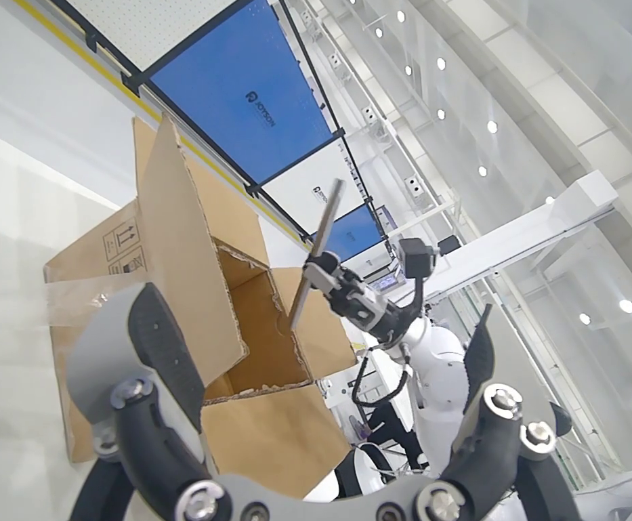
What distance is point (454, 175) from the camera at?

Point (454, 175) sits about 684.7 cm away.

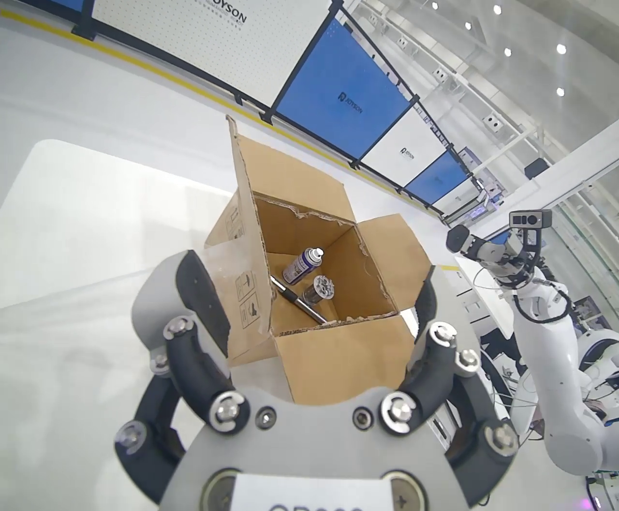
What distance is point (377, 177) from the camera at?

Point (377, 177) sits about 369.9 cm away.

